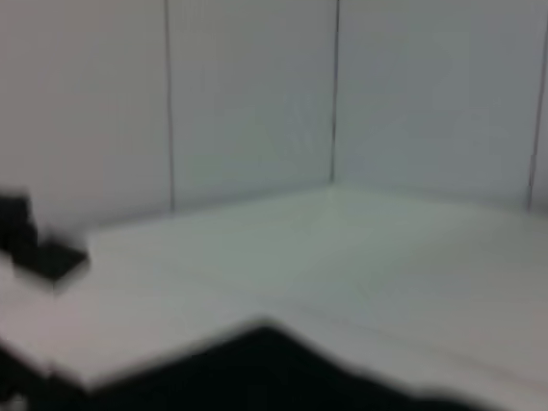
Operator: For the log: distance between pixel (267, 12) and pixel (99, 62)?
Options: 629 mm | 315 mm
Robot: 315 mm
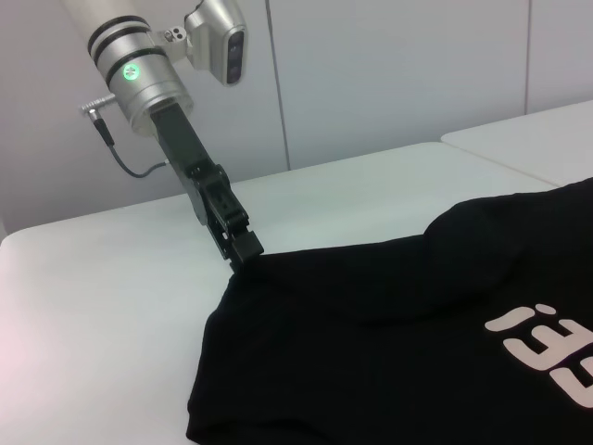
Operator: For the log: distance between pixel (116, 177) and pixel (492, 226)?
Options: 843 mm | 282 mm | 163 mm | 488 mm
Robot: 488 mm
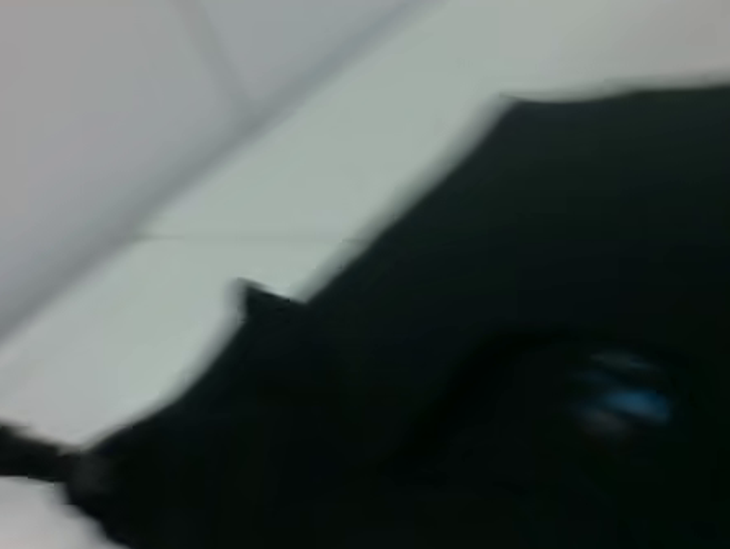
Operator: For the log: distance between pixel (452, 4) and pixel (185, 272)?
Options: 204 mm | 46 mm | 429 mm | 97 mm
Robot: 429 mm
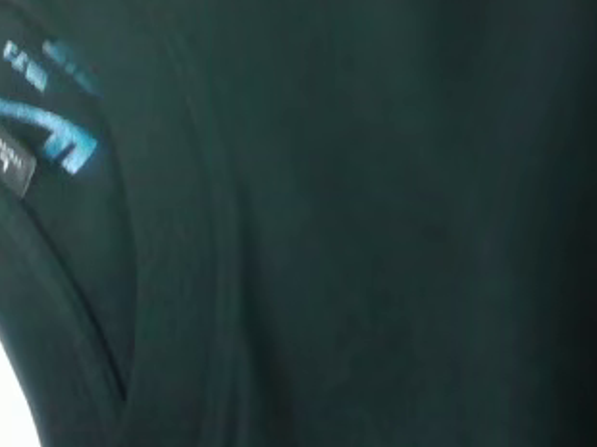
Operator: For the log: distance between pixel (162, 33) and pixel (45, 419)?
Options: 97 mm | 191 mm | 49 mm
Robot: 97 mm
